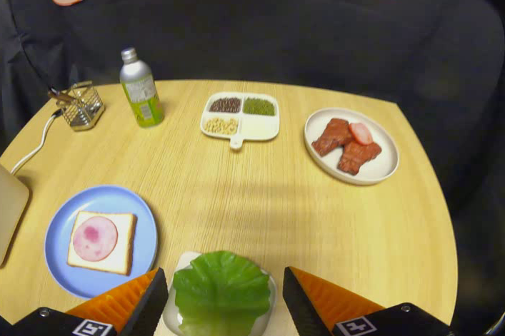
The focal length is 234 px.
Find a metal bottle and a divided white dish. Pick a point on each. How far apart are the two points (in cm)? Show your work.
Metal bottle: at (140, 88), depth ≈ 39.7 cm
Divided white dish: at (241, 116), depth ≈ 47.2 cm
Gap across the image ≈ 20.1 cm
Depth gap = 47.2 − 39.7 = 7.5 cm
Straight-line distance = √(gap across the image² + depth gap²) = √(20.1² + 7.5²) = 21.5 cm
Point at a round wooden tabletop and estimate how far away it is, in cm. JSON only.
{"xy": [262, 212], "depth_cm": 34.8}
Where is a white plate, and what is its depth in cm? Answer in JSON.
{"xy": [369, 173], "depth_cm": 36.9}
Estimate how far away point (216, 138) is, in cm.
45.2
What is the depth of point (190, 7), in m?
0.428
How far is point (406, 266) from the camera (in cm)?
26.1
